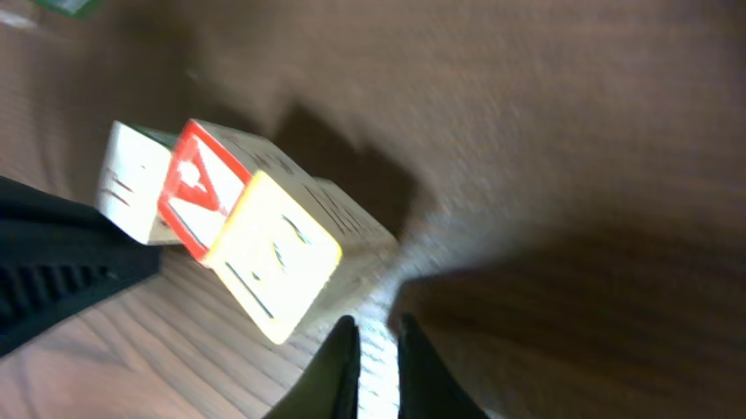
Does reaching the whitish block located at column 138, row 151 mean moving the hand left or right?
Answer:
Left.
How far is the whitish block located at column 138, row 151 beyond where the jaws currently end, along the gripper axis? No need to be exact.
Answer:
4 cm.
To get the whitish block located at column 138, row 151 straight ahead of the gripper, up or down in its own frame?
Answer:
Up.
